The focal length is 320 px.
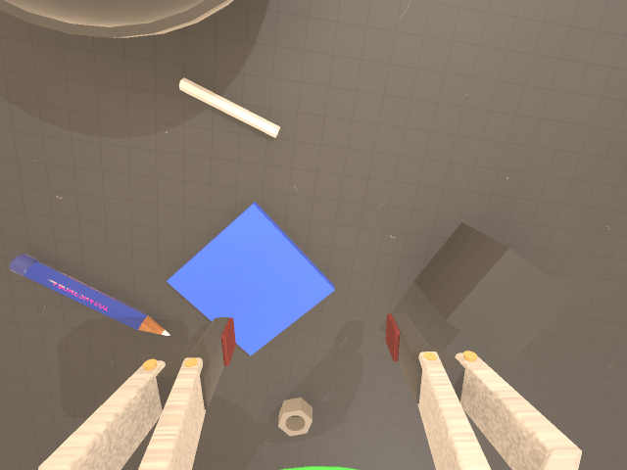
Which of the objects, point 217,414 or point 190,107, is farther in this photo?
point 217,414

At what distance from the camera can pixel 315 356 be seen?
195mm

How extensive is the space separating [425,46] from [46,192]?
19.9 cm

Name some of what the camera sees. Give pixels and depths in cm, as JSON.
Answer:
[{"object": "nut", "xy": [295, 422], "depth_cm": 20.5}, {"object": "pencil", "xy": [83, 294], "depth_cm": 16.8}, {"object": "tile", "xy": [252, 279], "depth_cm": 17.1}]

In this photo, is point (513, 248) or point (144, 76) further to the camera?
point (513, 248)

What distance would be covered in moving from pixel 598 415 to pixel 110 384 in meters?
0.325

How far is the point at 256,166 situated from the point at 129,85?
6.8 cm

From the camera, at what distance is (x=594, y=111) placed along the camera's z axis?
0.157 meters

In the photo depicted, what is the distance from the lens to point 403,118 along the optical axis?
0.509 ft

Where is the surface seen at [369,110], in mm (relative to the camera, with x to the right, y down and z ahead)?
(27, -61, 153)

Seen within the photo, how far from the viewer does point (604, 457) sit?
0.229m

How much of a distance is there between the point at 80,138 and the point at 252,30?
97 mm

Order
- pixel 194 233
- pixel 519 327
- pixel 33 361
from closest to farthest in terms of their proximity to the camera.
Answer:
pixel 519 327 → pixel 194 233 → pixel 33 361

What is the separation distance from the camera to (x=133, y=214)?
0.165m

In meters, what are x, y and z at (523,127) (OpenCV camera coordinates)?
(0.105, -0.054, 0.158)

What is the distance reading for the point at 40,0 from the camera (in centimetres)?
10.8

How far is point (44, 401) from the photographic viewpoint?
0.199 m

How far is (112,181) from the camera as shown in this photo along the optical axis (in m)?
0.160
